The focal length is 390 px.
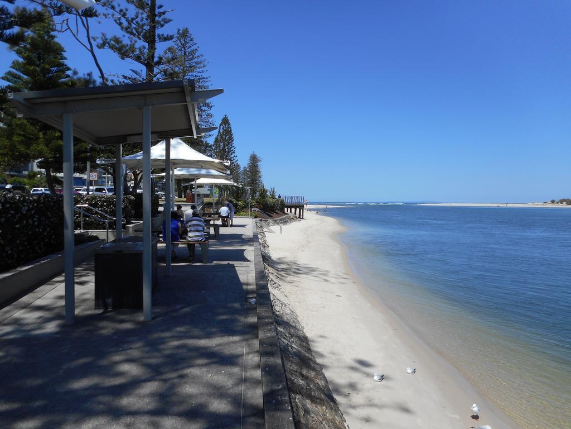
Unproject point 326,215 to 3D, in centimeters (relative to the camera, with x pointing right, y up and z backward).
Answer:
(640, -22, -6103)

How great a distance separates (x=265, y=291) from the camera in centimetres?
506

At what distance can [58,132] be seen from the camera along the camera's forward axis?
1148cm

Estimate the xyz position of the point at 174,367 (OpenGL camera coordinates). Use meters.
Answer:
(-0.90, -1.23, -3.15)

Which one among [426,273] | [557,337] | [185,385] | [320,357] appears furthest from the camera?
[426,273]

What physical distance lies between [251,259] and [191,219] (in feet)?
5.04

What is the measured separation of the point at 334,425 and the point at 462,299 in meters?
8.13

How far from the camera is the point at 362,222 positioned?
46.4m

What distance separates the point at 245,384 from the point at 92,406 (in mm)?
1039

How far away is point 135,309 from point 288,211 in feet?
144

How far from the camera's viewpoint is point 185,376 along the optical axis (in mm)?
3025

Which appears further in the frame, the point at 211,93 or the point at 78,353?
the point at 211,93

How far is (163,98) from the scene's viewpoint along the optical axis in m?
4.13

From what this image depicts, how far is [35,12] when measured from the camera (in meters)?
7.89

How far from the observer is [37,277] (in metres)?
5.48

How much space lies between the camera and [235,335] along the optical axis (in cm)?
384

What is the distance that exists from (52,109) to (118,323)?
2306mm

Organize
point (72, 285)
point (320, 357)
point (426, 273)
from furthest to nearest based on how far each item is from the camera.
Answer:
point (426, 273) → point (320, 357) → point (72, 285)

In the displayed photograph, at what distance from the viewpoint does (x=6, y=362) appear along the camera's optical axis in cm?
322

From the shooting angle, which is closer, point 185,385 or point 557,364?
point 185,385

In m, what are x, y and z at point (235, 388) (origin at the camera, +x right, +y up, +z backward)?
(-0.37, -1.28, -2.88)

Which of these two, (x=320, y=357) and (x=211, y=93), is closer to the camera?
(x=211, y=93)

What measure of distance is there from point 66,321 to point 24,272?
1622 mm
